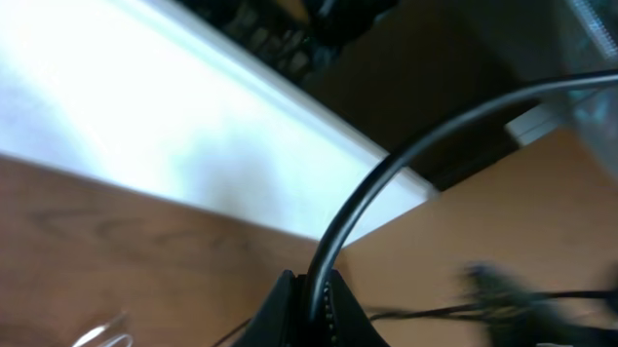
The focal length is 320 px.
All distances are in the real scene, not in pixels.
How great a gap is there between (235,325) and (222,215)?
26.7 centimetres

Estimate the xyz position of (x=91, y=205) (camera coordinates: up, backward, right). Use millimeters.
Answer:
(-59, -587, -407)

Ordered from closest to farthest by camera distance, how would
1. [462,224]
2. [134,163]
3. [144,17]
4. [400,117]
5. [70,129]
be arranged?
[144,17] → [70,129] → [134,163] → [462,224] → [400,117]

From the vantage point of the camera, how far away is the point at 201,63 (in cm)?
47.2

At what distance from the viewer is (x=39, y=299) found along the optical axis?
46.2 centimetres

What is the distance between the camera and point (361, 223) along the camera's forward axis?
1064 mm

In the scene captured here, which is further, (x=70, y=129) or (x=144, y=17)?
(x=70, y=129)

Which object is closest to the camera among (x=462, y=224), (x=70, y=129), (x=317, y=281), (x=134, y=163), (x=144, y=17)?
(x=317, y=281)

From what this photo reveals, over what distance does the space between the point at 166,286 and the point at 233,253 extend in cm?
19.1

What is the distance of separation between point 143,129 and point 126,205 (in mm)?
190

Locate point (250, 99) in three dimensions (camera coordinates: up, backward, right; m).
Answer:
(0.126, -0.544, -0.101)

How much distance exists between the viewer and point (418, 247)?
995 millimetres

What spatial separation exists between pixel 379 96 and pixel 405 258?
56.5 centimetres

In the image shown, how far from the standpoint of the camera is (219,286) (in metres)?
0.701

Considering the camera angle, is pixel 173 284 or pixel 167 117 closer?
pixel 167 117

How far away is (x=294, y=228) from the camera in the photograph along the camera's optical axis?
3.185 feet

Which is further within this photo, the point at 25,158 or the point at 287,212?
the point at 287,212

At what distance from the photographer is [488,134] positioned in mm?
970

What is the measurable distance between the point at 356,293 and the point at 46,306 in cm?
85.9

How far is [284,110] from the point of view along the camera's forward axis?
0.582 m

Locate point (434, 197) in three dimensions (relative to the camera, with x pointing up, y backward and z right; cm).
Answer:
(-7.7, -102.0, 40.5)

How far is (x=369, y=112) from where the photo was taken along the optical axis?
116.1 cm

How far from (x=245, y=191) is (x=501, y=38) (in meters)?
0.848
